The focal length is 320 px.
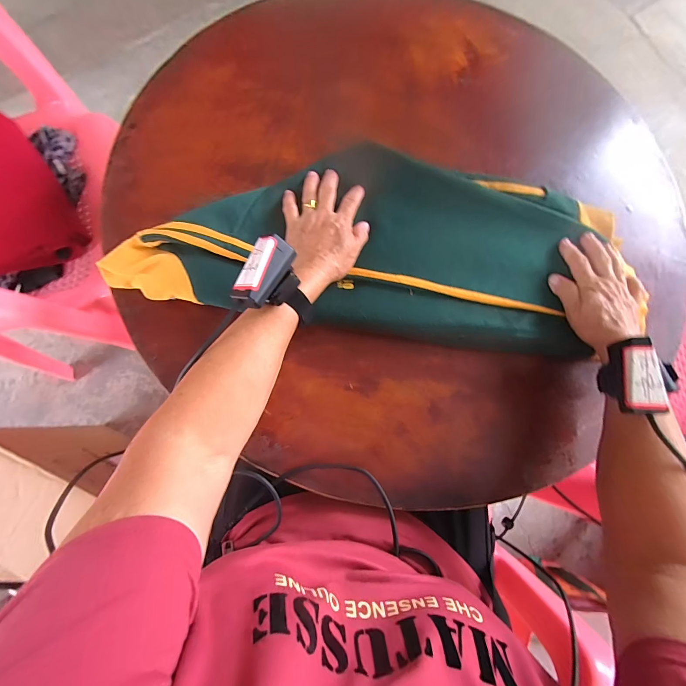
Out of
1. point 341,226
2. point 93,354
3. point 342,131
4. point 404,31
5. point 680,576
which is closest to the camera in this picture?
point 680,576

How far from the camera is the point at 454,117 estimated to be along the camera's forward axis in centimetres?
49.2

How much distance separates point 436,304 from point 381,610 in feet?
0.978

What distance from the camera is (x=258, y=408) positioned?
0.287 m

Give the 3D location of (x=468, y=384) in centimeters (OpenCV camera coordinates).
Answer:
(15.3, 5.0, 38.9)

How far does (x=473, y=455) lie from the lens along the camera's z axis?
369 millimetres

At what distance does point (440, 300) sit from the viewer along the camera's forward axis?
392mm

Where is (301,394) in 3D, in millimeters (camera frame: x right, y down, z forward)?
(-48, 60, 372)

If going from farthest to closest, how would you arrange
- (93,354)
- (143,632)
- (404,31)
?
(93,354) → (404,31) → (143,632)

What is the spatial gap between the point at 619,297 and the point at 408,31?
50.9 centimetres

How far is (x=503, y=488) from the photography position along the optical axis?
1.193ft

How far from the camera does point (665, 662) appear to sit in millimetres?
197

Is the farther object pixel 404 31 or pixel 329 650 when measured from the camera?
pixel 404 31

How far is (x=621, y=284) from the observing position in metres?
0.382

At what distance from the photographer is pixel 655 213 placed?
1.507ft

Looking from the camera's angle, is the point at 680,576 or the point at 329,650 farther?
the point at 680,576

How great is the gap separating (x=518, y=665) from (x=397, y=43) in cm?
74.0

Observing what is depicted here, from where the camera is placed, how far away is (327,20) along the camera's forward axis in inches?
19.18

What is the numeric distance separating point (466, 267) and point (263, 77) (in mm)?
408

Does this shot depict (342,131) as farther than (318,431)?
Yes

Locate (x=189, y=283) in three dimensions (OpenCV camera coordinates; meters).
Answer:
(-0.171, -0.067, 0.357)

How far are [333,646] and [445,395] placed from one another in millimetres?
256

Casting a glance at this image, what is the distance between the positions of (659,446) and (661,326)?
0.811ft
